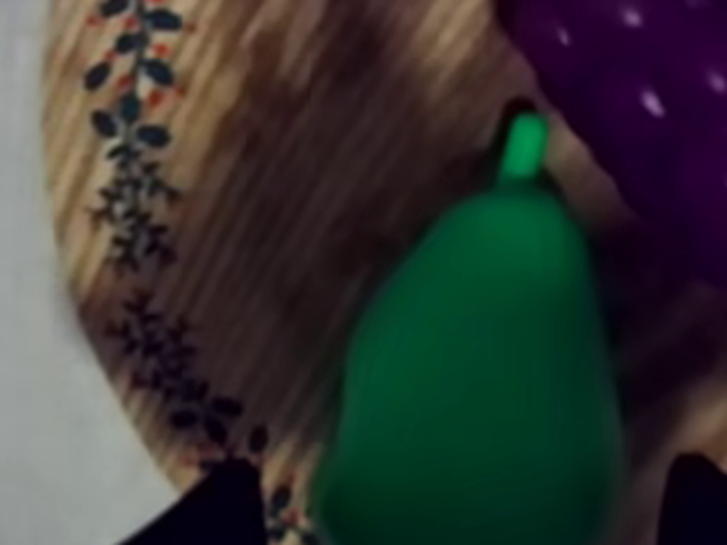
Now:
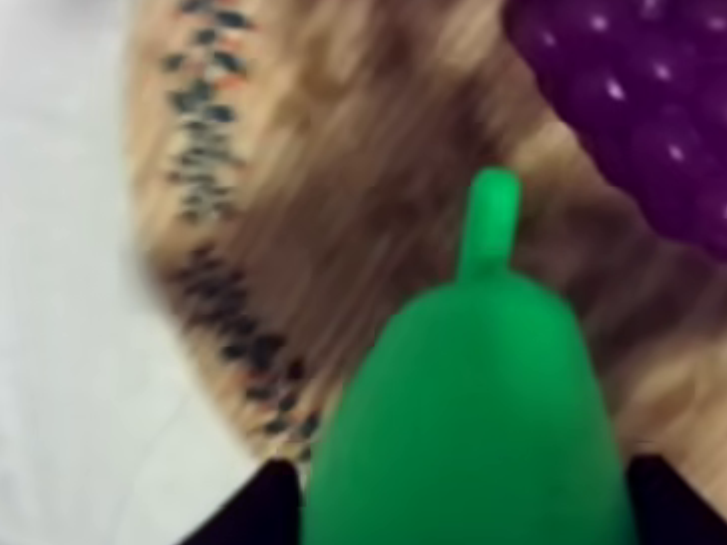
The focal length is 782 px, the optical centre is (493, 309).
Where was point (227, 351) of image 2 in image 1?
[175, 419]
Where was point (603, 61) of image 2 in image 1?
[634, 67]
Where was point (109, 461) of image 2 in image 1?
[64, 529]
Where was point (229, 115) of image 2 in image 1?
[162, 137]
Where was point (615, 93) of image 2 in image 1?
[652, 108]
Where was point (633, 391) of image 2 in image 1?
[661, 445]
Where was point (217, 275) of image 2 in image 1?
[158, 329]
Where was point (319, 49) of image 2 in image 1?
[269, 51]
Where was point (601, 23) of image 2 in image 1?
[631, 18]
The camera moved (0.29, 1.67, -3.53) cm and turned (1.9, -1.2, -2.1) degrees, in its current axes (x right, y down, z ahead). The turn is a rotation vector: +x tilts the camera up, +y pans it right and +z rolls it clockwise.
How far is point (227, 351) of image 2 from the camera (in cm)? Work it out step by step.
Same point in image 1: (175, 419)
Lens distortion: too large to triangulate
Estimated depth ≈ 21.0 cm
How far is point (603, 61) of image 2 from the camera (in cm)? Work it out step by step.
Same point in image 1: (634, 67)
Lens distortion: too large to triangulate
Estimated depth ≈ 14.3 cm
